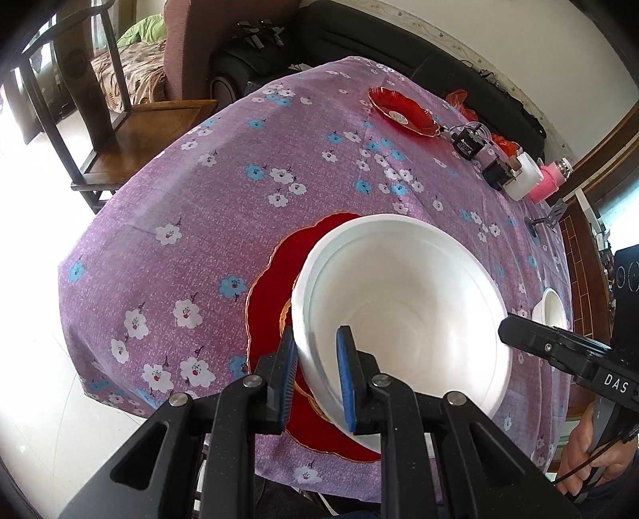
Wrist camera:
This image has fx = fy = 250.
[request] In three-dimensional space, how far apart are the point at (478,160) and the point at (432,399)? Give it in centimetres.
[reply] ~60.0 centimeters
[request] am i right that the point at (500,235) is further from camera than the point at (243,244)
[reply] yep
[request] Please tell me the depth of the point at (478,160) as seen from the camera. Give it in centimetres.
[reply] ~45.4 centimeters
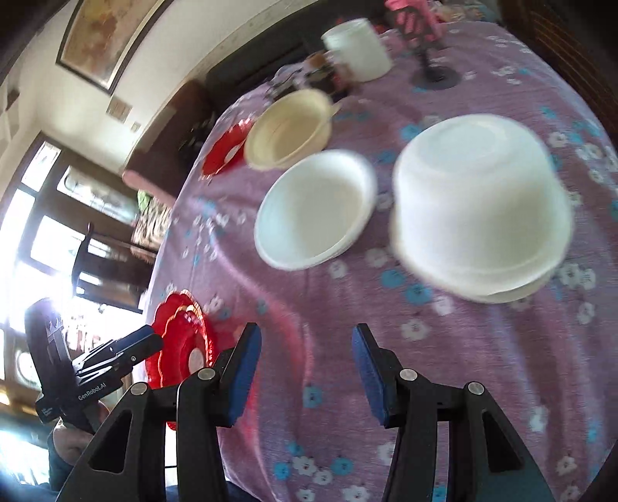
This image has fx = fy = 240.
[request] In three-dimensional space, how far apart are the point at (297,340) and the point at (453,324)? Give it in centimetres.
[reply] ~14.3 centimeters
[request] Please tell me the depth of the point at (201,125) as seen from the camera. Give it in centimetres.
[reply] ~128.7 centimeters
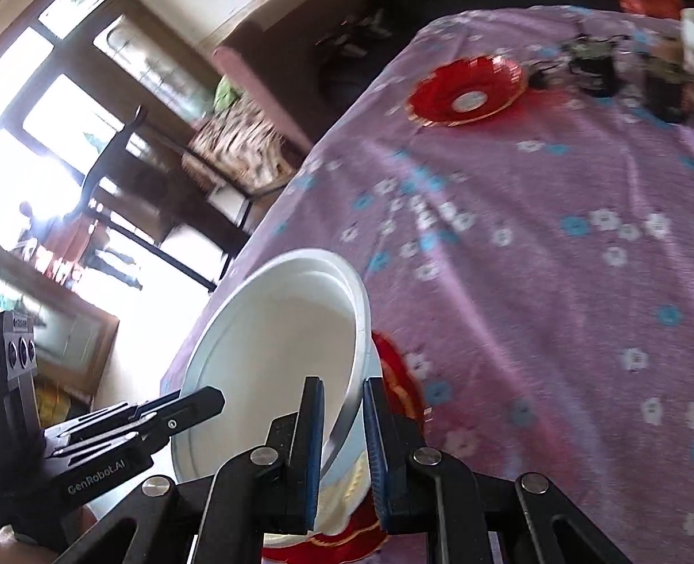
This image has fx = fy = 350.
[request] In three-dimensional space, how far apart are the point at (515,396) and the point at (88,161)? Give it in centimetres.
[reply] ~339.2 centimeters
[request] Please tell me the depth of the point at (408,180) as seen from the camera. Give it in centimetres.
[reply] ~37.8 centimeters
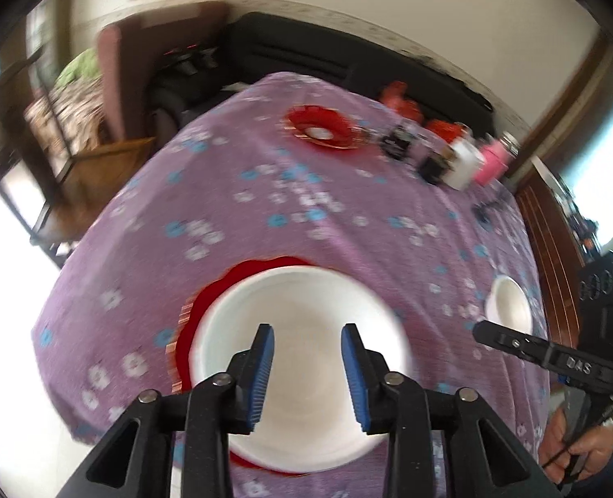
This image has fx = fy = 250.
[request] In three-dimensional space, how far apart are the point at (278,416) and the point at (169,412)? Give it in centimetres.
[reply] ~12.5 centimeters
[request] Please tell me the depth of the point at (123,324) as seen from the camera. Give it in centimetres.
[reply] ~19.6 centimeters
